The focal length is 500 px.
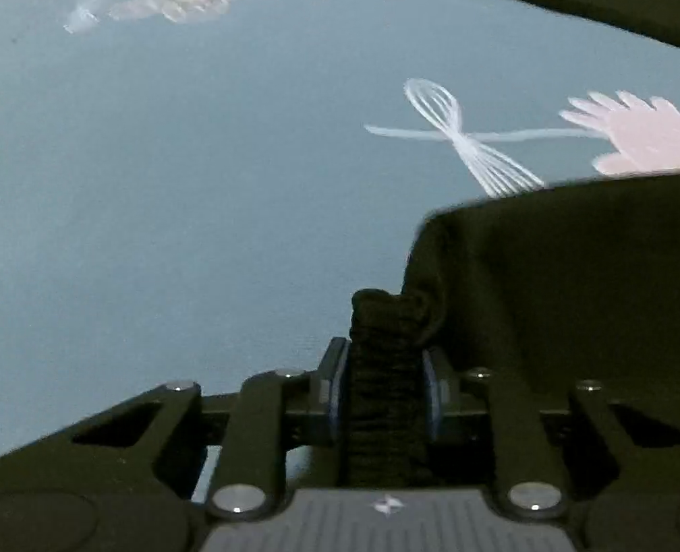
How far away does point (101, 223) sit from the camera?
0.220 meters

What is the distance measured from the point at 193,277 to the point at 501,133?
0.169 meters

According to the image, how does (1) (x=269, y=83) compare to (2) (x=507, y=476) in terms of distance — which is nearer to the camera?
(2) (x=507, y=476)

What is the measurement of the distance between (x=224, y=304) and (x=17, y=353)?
0.305 ft

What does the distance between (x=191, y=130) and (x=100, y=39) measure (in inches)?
8.66

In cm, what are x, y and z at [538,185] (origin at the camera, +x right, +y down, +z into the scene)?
(9.2, -4.1, 21.8)

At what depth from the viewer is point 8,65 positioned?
1.235ft

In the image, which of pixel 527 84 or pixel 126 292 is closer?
pixel 126 292

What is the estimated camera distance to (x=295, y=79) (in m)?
0.294

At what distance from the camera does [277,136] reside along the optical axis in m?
0.253

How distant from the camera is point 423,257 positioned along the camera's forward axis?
0.161 m

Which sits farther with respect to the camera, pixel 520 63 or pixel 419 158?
pixel 520 63

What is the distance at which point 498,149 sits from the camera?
236mm

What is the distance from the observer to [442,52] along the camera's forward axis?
315 millimetres

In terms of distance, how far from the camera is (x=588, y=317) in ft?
0.519

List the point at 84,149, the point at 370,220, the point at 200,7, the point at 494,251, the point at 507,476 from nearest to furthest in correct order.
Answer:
the point at 507,476 < the point at 494,251 < the point at 370,220 < the point at 84,149 < the point at 200,7

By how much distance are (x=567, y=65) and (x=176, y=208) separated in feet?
0.893

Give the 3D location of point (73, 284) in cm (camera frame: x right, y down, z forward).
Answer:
(-11.5, 0.6, 19.6)

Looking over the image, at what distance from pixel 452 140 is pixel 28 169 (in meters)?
0.245

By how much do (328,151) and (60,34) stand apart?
374 mm

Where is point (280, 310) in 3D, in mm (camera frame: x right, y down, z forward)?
(-22, 13, 182)

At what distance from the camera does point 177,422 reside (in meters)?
0.083

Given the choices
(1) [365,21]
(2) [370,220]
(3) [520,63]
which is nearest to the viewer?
(2) [370,220]
